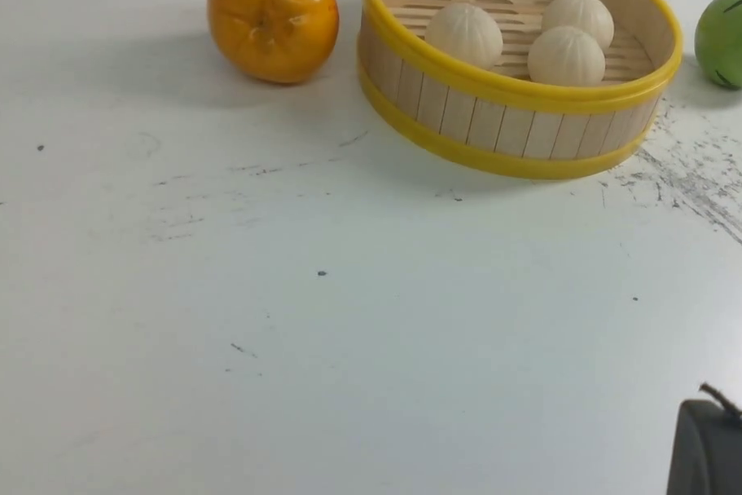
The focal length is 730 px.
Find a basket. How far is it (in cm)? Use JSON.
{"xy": [514, 126], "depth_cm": 45.1}
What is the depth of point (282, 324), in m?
0.36
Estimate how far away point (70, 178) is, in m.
0.40
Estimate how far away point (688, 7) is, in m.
0.69
